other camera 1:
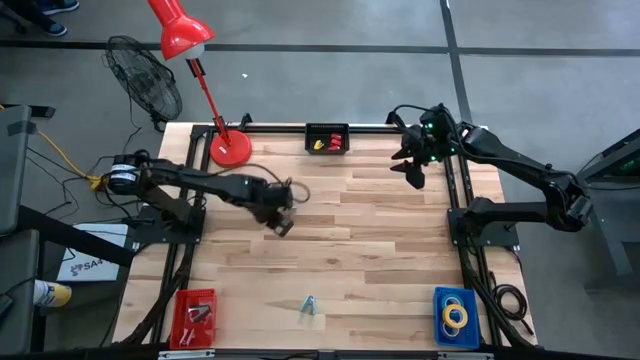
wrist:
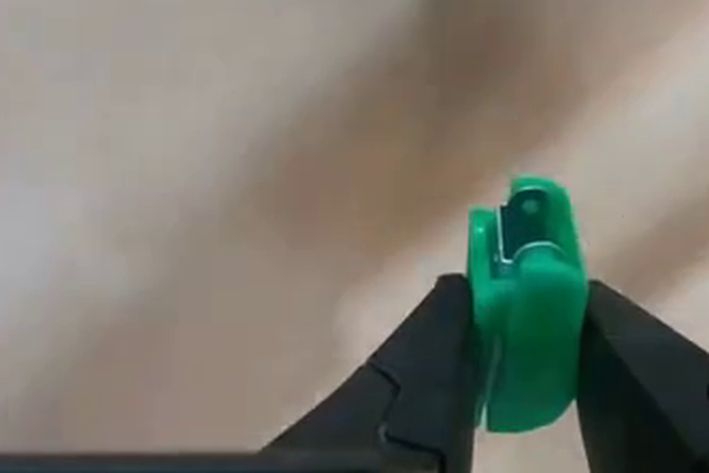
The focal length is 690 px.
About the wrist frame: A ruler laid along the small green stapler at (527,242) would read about four centimetres.
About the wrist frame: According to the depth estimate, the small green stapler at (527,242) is nine centimetres from the camera.
